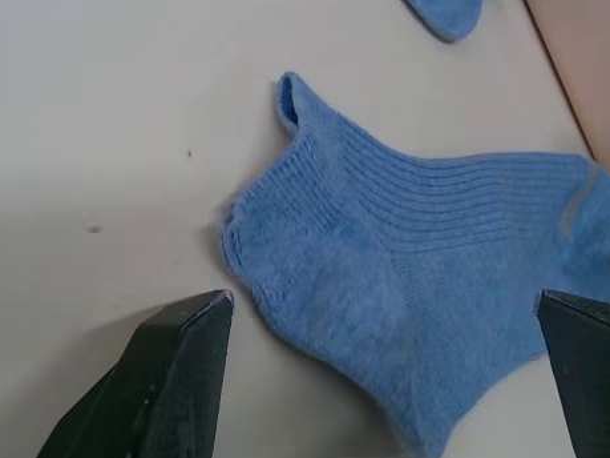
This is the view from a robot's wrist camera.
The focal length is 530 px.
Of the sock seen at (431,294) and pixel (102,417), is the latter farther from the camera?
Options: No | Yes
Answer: No
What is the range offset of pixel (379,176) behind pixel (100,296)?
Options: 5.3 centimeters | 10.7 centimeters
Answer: 5.3 centimeters
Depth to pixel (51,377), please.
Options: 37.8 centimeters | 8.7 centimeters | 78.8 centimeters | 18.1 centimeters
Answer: 8.7 centimeters
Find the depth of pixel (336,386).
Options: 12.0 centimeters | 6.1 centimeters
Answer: 12.0 centimeters
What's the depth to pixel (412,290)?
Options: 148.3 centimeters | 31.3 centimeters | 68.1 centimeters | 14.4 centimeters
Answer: 14.4 centimeters
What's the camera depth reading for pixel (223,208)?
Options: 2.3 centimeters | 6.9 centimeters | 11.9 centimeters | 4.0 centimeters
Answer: 11.9 centimeters
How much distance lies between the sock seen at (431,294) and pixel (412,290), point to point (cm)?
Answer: 0.9 centimeters.
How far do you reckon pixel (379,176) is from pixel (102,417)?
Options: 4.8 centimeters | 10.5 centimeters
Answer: 10.5 centimeters
